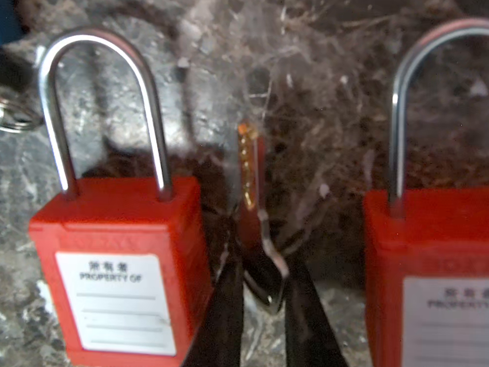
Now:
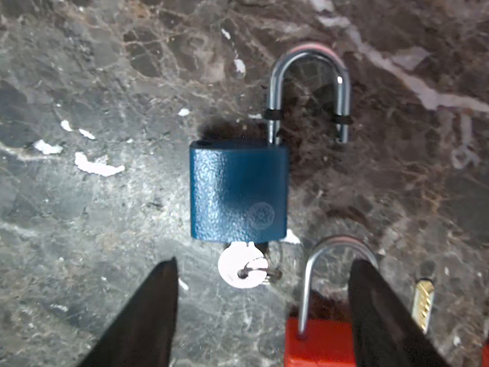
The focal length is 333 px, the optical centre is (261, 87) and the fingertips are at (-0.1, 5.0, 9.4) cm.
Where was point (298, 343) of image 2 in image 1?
[65, 205]
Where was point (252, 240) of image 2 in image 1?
out of view
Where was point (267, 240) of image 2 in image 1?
out of view
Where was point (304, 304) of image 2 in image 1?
[72, 150]
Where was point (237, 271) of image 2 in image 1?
out of view
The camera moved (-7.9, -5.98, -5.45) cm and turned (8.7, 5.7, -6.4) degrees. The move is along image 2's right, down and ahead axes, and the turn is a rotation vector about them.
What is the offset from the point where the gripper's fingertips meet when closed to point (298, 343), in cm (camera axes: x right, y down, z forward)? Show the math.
In image 1: (65, 205)
Lens distortion: small
Corrected for the turn = (65, 205) rotated by (-8.7, -5.7, 6.4) degrees = (-15, 248)
Disparity in x = -15 − 298 = -313 px
Pixels from centre = -15 − 261 = -276 px
Depth = (focal length × move right − pixels from centre × move ahead) ÷ disparity = (333 × (-7.9) − (-276) × (-5.45)) ÷ (-313) = (-2630.7 − 1504.2) ÷ (-313) = -4134.9 ÷ (-313) = 13.2 cm
Right of the camera ≈ 1.5 cm
Down from the camera ≈ 9.5 cm
Offset = (right, down, depth) − fingertips = (1.5, 9.5, 13.2) − (-0.1, 5.0, 9.4) = (1.6, 4.5, 3.8) cm
Would closing now pinch that exact spot? no
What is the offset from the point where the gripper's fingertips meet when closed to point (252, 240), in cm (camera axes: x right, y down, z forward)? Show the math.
In image 1: out of view, so can't triangulate
Depth ≈ 12.6 cm
Right of the camera ≈ -0.3 cm
Down from the camera ≈ 5.4 cm
Offset = (right, down, depth) − fingertips = (-0.3, 5.4, 12.6) − (-0.1, 5.0, 9.4) = (-0.2, 0.4, 3.2) cm
Would closing now pinch that exact spot? no
